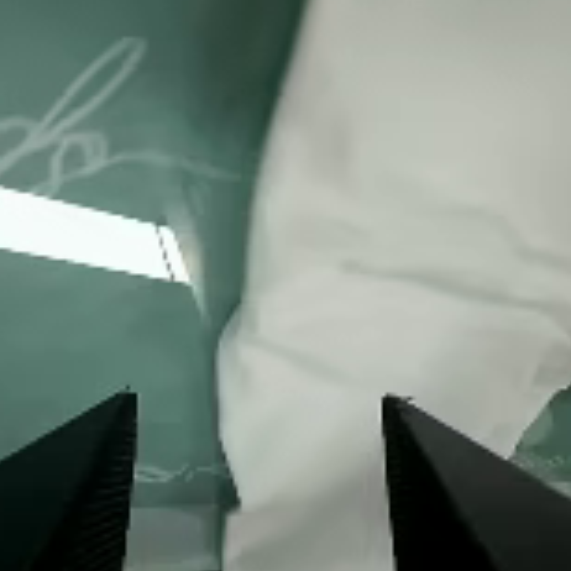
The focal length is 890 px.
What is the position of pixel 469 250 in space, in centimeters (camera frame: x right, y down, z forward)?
(6.1, -1.2, 29.7)

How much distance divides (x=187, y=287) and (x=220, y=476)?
0.332 feet

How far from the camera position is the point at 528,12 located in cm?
23.9

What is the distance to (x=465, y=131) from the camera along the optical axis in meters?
0.256

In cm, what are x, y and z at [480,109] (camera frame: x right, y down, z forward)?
(5.5, -5.0, 25.3)

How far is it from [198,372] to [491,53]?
0.123 m

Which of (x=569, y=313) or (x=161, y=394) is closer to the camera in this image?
(x=161, y=394)

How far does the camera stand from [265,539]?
366 millimetres

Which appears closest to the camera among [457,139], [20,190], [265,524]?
[20,190]

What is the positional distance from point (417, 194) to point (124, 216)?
0.094 metres

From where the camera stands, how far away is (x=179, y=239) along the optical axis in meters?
0.225

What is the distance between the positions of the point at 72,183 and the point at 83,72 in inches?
1.11

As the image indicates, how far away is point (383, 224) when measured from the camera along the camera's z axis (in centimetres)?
26.4

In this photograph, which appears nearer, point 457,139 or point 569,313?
point 457,139

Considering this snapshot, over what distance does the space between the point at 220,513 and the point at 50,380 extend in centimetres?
12.2

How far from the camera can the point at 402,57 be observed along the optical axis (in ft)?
0.738

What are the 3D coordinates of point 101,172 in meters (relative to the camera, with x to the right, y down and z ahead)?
(-0.041, -0.025, 0.198)

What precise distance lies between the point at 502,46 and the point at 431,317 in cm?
10.4

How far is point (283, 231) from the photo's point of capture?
0.802ft

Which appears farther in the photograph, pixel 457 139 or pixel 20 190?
pixel 457 139

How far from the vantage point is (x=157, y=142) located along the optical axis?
0.656 feet

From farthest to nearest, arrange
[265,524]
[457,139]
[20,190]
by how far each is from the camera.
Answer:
[265,524] → [457,139] → [20,190]

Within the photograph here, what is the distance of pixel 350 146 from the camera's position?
236 mm
